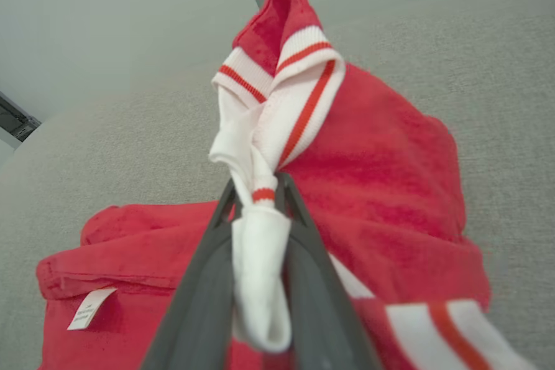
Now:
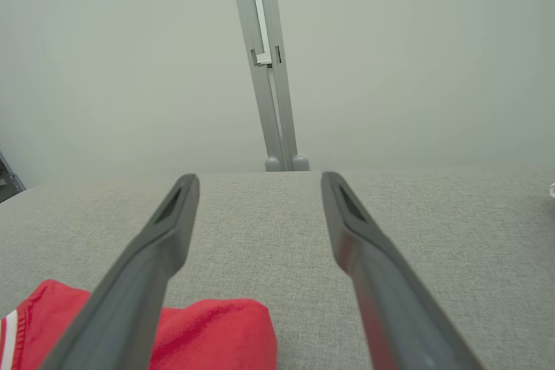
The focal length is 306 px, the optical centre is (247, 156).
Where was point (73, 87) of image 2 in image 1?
[45, 9]
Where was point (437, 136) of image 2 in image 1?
out of view
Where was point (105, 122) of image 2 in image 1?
[92, 39]
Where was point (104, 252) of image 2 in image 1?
[117, 161]
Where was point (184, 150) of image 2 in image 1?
[180, 49]
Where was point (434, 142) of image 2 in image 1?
out of view
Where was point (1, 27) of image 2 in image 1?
out of view
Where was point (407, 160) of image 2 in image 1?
out of view
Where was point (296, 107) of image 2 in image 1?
out of view
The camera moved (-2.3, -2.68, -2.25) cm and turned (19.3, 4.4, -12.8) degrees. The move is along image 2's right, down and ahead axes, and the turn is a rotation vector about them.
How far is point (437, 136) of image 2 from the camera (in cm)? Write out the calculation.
In image 1: out of view, so can't triangulate
Depth by eye ≈ 63.6 cm
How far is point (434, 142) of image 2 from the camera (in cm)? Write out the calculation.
In image 1: out of view, so can't triangulate
Depth by eye ≈ 64.3 cm
